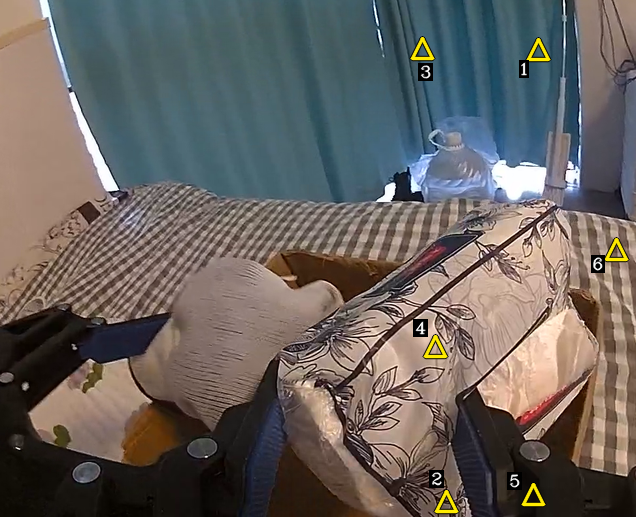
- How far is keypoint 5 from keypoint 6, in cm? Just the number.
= 35.1
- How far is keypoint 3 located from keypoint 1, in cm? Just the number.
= 57.9
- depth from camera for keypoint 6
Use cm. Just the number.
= 30.6
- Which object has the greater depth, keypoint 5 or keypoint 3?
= keypoint 3
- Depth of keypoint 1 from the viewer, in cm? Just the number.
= 147.4
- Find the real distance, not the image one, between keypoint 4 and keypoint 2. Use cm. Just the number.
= 5.0
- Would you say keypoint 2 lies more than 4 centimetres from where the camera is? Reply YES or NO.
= YES
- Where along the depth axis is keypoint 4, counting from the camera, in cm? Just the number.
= 10.5
